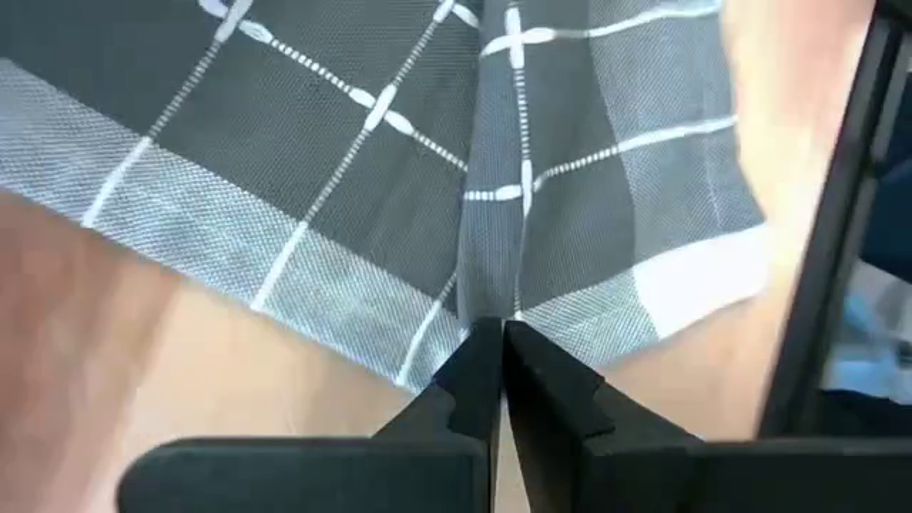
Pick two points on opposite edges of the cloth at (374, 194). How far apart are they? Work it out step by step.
Physical size ≈ 17.9 cm
Edges: (22, 194), (750, 194)
Size in pixels = 750 − 22 = 728 px
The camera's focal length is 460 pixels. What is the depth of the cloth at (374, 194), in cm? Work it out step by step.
Depth = focal length × physical size / size in pixels = 460 × 17.9 / 728 = 11.3 cm
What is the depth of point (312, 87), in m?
0.10
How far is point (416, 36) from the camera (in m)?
0.11
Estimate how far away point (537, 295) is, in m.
0.12
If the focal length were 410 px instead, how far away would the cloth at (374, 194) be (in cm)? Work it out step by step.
Depth = focal length × physical size / size in pixels = 410 × 17.9 / 728 = 10.1 cm
